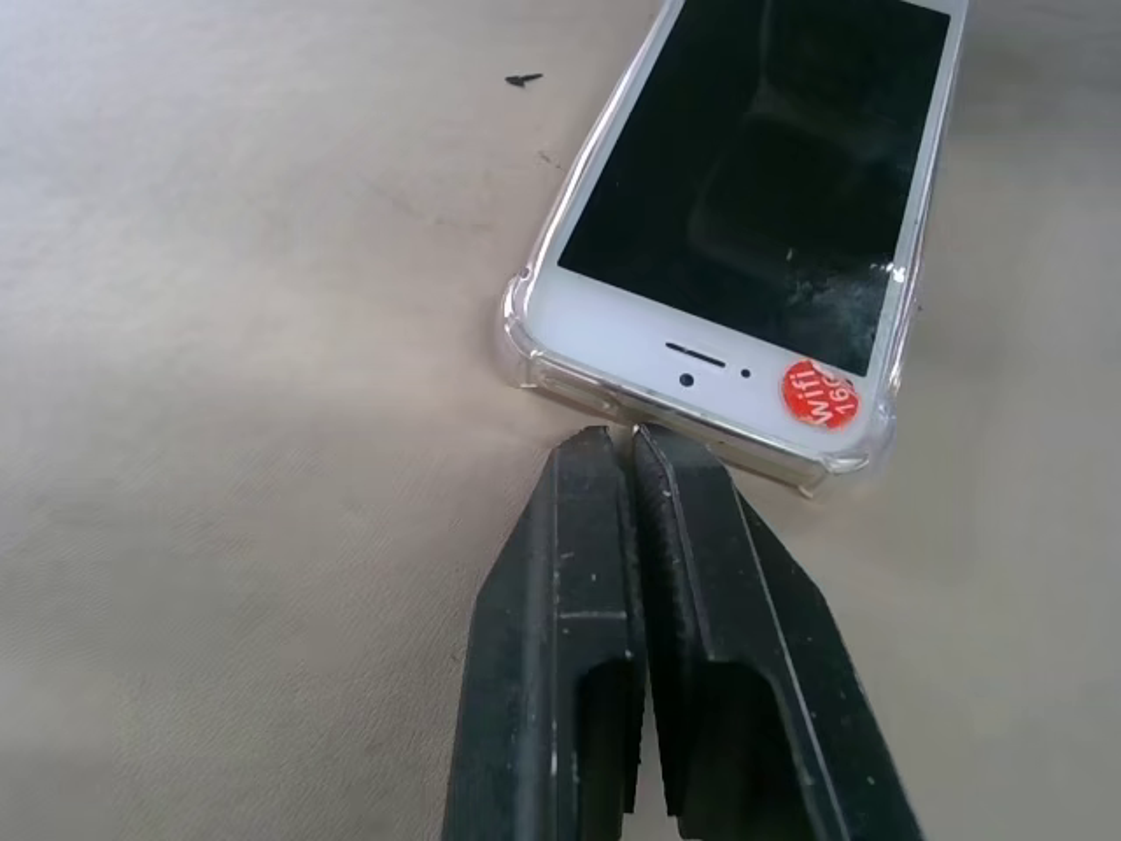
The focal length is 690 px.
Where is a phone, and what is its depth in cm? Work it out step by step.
Location: (713, 288)
Edges: (563, 189), (920, 252)
Size in pixels = sqrt((920 - 563)**2 + (252 - 189)**2) = 363 px
Actual size ~ 6.0 cm
Distance from the camera = focal length * actual size / size in pixels = 690 * 6.0 / 363 = 11.4 cm
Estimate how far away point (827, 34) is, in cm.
13.3
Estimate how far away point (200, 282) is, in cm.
10.7
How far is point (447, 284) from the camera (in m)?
0.11
